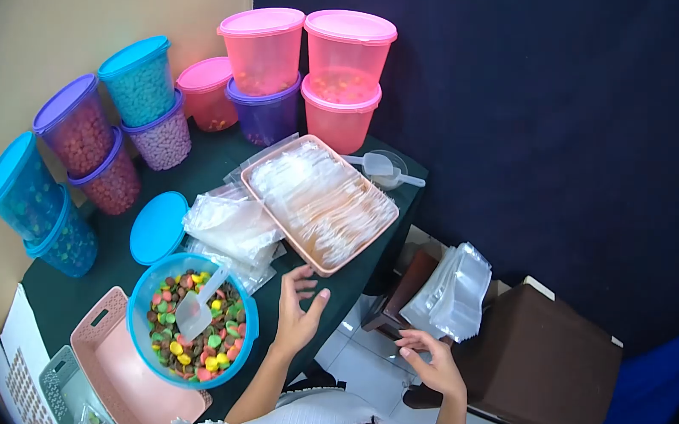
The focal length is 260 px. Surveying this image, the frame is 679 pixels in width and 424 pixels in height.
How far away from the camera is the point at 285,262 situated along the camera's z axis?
0.563 metres

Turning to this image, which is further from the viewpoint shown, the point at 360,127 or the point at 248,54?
the point at 360,127

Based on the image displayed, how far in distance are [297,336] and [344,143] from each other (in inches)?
22.23

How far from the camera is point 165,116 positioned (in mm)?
537

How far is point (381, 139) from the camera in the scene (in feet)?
2.649

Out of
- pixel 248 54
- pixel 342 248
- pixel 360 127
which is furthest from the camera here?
pixel 360 127

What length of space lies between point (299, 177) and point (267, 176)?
0.075 metres

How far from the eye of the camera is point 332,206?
20.98 inches

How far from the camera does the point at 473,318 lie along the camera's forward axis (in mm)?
656

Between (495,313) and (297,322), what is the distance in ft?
2.585

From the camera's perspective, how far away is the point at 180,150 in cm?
64.9

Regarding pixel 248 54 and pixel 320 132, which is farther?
pixel 320 132

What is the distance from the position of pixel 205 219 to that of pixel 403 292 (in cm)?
69.7

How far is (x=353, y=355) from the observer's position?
3.571 feet

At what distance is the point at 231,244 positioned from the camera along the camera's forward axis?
1.598ft

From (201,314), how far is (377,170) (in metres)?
0.521

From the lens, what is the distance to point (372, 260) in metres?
0.577

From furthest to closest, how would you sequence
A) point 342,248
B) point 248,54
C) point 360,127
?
point 360,127, point 248,54, point 342,248

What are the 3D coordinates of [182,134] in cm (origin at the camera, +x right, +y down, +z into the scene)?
(-45.4, -21.4, 63.1)

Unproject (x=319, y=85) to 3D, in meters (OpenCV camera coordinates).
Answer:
(-0.052, -0.318, 0.603)

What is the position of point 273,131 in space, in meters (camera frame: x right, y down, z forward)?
(-0.193, -0.233, 0.724)

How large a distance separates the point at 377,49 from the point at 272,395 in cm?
65.5
